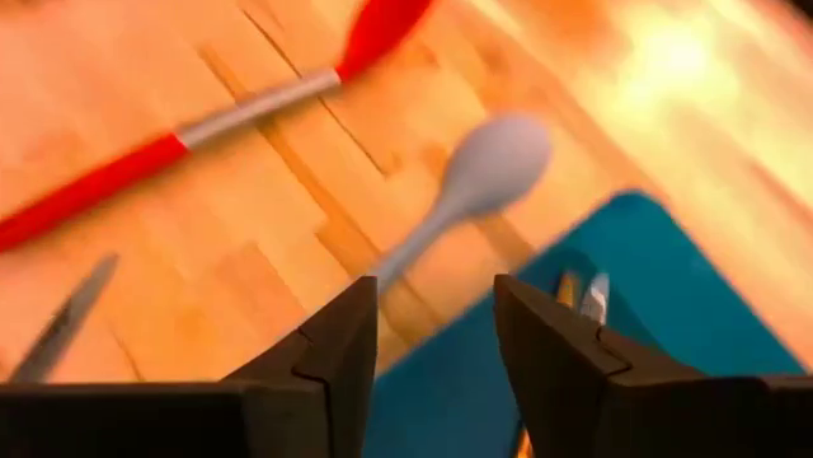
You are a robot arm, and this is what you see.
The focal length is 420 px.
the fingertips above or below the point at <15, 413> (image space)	above
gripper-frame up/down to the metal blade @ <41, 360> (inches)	3 down
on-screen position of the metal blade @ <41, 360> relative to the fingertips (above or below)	below
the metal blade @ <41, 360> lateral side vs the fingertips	left
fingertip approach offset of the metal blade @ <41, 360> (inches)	3
